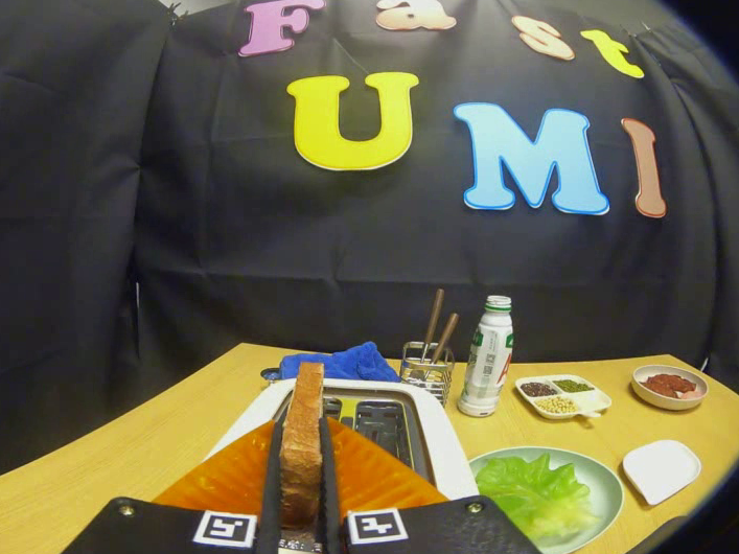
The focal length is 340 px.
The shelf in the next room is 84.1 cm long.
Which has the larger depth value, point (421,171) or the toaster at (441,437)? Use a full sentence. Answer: Of point (421,171) and the toaster at (441,437), the one farther from the camera is point (421,171).
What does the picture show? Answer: A gripper holds a slice of bread by a white toaster on a wooden table, with a bottle, lettuce and other food nearby, in front of a dark curtain with colorful letters.
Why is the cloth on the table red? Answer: The cloth on the table is actually blue, not red.
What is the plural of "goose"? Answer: Geese
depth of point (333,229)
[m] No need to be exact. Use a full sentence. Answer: The distance between the lens and point (333,229) is 0.72 m.
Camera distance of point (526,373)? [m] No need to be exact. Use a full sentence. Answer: In this image, the depth of point (526,373) is roughly 0.61 m.
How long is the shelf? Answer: 84.1 cm
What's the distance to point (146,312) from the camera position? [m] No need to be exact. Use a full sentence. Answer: Point (146,312) appears at a camera distance of 0.80 m.
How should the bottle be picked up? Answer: Grip it gently around the middle of its body and keep it upright so it doesn't tip or spill.
